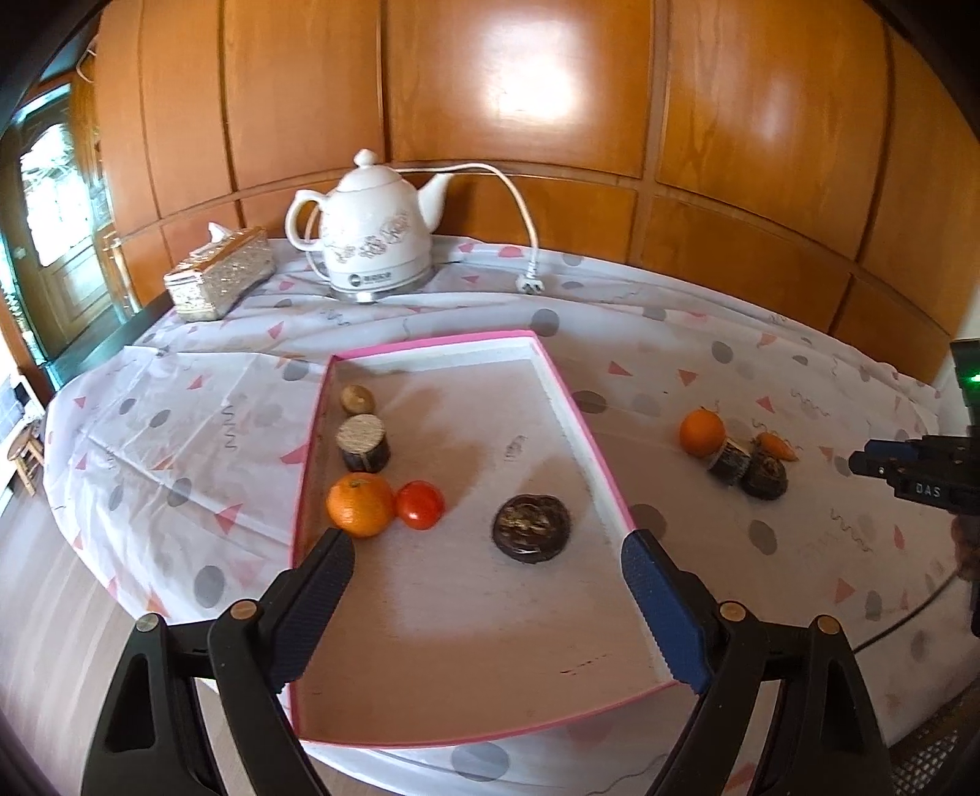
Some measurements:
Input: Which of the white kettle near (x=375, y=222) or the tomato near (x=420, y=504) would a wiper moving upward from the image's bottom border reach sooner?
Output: the tomato
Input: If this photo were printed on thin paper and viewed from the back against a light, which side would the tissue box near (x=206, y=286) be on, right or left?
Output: right
